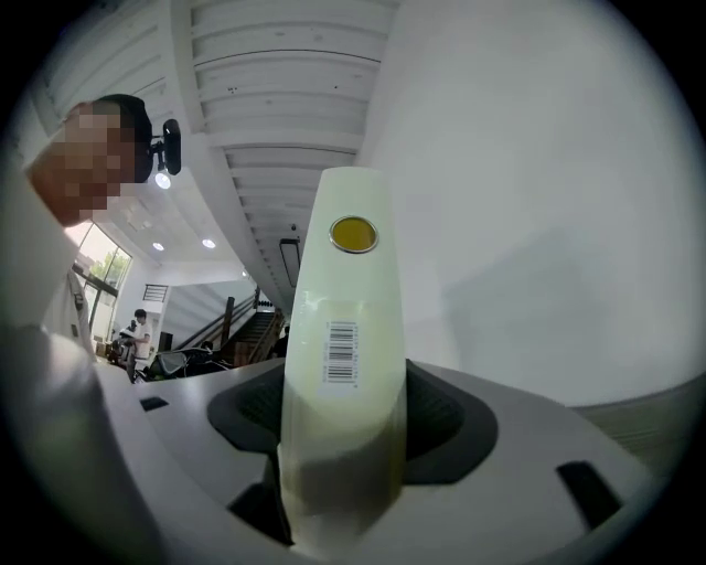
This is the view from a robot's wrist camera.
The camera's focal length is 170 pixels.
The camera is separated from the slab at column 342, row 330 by 3.9 inches.
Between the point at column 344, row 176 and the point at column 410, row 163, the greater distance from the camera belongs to the point at column 410, row 163.
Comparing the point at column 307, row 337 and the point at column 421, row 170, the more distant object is the point at column 421, row 170.
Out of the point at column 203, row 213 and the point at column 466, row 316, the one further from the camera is the point at column 203, row 213.
